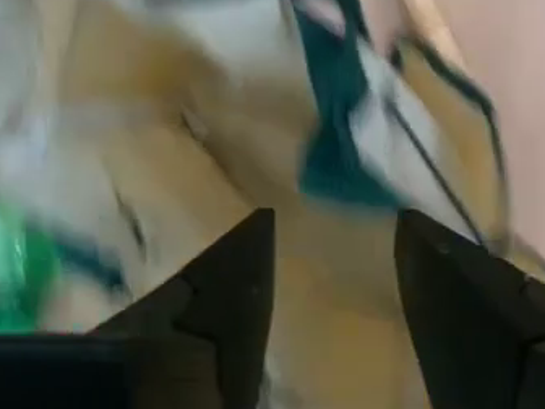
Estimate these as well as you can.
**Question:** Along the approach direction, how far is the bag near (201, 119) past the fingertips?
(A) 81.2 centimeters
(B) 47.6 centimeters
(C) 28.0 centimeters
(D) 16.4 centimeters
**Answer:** D

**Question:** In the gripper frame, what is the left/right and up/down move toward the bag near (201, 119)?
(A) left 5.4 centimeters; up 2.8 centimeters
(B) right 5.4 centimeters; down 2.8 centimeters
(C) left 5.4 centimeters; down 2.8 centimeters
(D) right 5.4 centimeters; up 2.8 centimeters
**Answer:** C

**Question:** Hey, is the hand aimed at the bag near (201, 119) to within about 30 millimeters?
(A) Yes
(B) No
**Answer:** B

